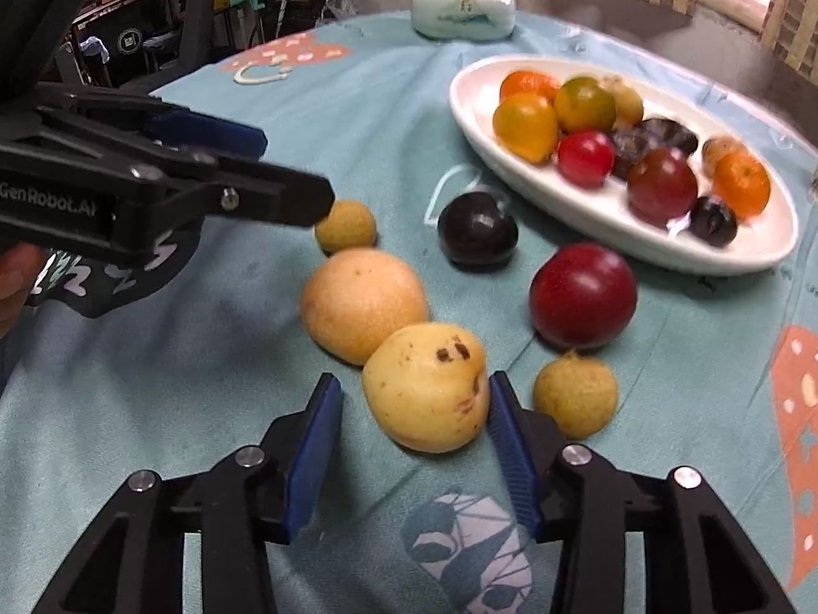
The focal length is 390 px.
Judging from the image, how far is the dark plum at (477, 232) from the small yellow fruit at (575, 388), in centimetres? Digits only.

7.4

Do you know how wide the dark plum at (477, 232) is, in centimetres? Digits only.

3.3

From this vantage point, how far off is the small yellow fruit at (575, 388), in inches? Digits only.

4.3

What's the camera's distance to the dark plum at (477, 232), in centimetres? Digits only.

15.5

